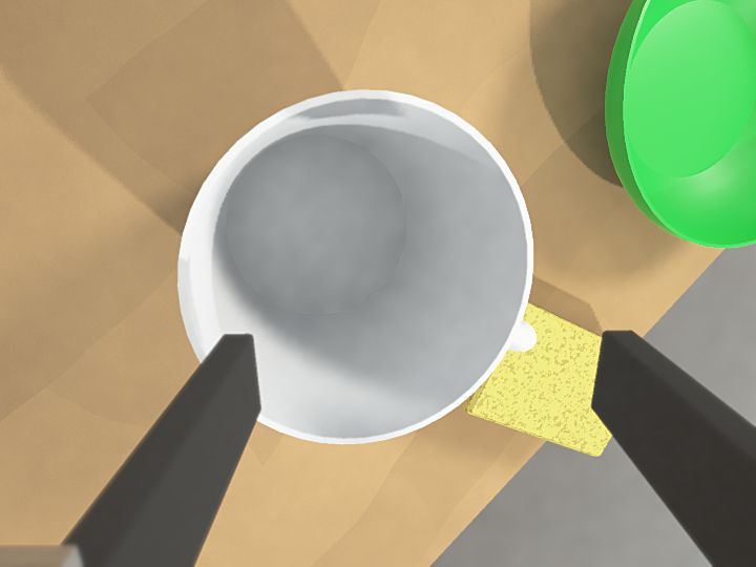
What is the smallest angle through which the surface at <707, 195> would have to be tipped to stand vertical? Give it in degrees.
57
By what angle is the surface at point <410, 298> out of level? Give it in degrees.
87
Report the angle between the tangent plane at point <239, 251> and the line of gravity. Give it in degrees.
90
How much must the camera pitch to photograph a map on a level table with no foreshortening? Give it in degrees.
22
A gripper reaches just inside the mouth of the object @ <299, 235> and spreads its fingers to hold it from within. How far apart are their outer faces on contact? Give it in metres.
0.092
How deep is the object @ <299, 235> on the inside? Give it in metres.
0.098
